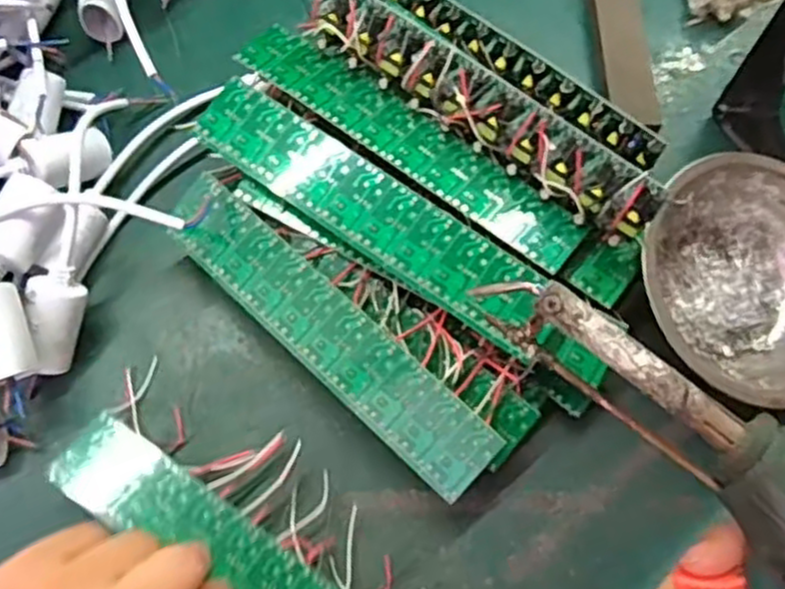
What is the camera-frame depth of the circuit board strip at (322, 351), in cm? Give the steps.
Opposite edges: (182, 196), (479, 474)
True size across the view: about 19.9 cm
Apparent size = sqrt((479 - 182)^2 + (474 - 196)^2) = 407 px
Focal length: about 740 px
Distance = focal length * true size / apparent size = 740 * 19.9 / 407 = 36.2 cm
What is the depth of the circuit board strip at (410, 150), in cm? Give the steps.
Opposite edges: (257, 38), (571, 251)
True size across the view: about 19.5 cm
Apparent size = sqrt((571 - 257)^2 + (251 - 38)^2) = 379 px
Distance = focal length * true size / apparent size = 740 * 19.5 / 379 = 38.1 cm
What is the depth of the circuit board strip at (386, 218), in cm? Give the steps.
Opposite edges: (209, 104), (528, 316)
True size across the view: about 18.8 cm
Apparent size = sqrt((528 - 209)^2 + (316 - 104)^2) = 383 px
Distance = focal length * true size / apparent size = 740 * 18.8 / 383 = 36.3 cm
